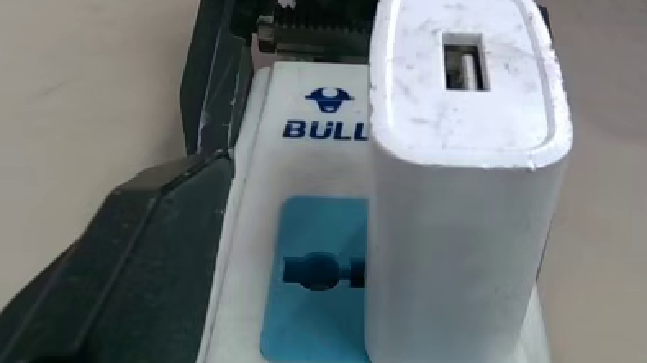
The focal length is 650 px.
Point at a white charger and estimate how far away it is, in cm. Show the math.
Position in the image: (467, 179)
Edges: (374, 182), (559, 186)
Size in the image = √((559 − 374)² + (186 − 182)²) = 185 px
True size ≈ 2.5 cm
Distance = focal length × true size / size in the image = 650 × 2.5 / 185 = 8.8 cm
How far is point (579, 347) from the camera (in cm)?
13.8
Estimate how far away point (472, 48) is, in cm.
10.1
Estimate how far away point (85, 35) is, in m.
0.216
